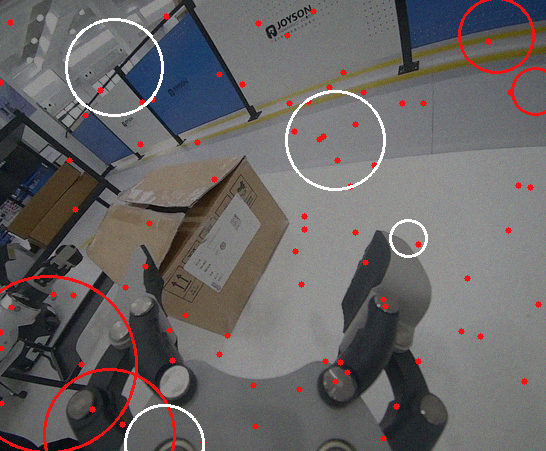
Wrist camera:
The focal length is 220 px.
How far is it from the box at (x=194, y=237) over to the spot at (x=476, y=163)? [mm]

About 412 mm, straight-line.

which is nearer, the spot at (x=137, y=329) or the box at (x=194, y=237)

The spot at (x=137, y=329) is nearer.

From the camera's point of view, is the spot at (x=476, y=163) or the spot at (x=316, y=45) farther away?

The spot at (x=316, y=45) is further away.

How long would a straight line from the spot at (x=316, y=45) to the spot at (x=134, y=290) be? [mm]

Close to 2267 mm.

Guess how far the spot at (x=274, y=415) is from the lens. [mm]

The camera is 51 mm from the spot at (x=274, y=415).

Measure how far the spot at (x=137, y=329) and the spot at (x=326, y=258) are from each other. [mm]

Roughly 310 mm in a straight line.

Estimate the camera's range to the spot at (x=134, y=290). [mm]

89 mm from the camera.

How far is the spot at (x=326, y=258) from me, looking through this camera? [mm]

354 mm.

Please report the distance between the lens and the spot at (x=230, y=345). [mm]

The camera is 349 mm from the spot at (x=230, y=345).

